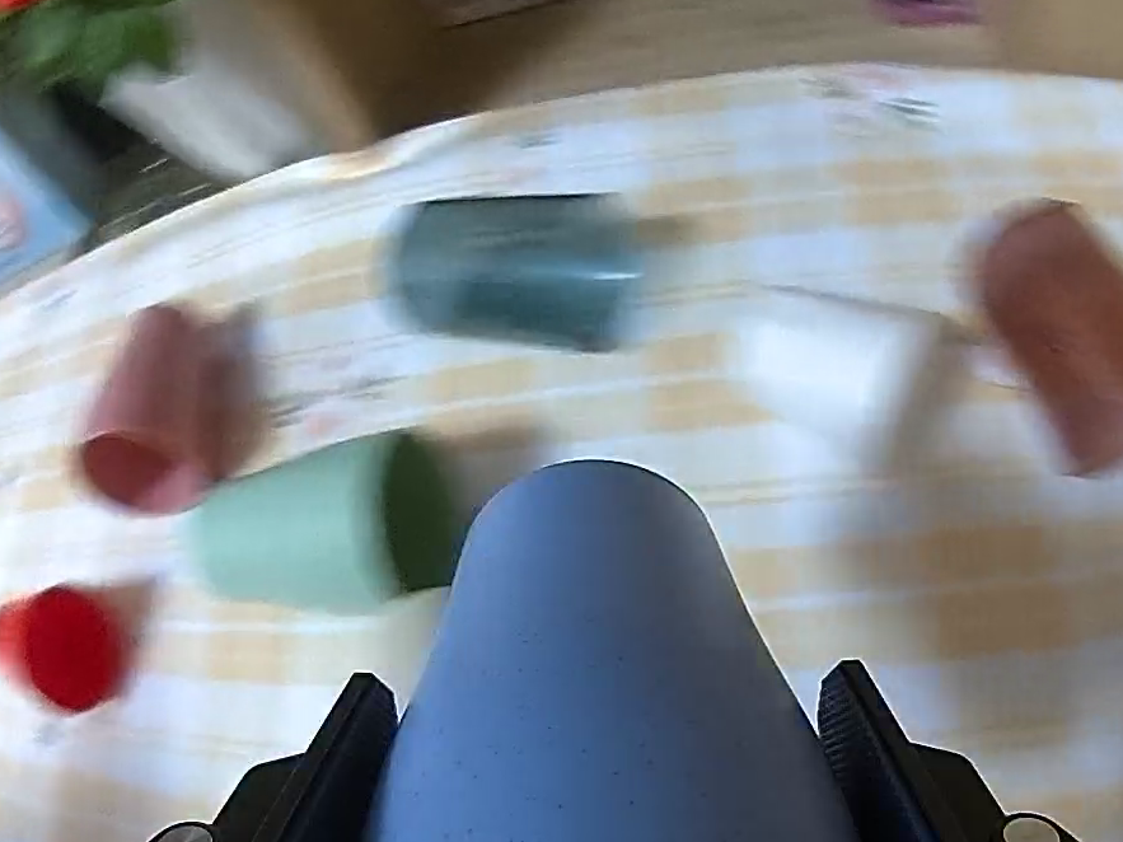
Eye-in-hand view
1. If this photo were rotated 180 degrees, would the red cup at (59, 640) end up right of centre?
yes
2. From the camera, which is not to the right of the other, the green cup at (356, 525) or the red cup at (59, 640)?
the red cup
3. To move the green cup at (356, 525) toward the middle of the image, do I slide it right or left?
right
